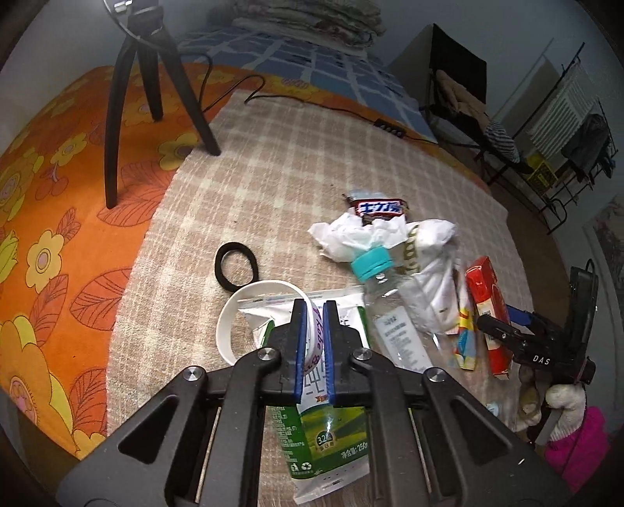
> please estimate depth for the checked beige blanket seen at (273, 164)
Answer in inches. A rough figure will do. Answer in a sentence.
Along the camera's viewing axis, the checked beige blanket seen at (273, 164) is 10 inches out.
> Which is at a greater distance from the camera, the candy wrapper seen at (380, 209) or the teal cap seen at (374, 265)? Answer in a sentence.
Measured from the camera, the farther of the candy wrapper seen at (380, 209) and the teal cap seen at (374, 265) is the candy wrapper.
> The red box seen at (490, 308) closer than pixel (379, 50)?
Yes.
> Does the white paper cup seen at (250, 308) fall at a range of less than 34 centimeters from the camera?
Yes.
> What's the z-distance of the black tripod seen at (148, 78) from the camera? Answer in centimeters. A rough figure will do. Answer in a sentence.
The distance from the camera to the black tripod seen at (148, 78) is 16 centimeters.
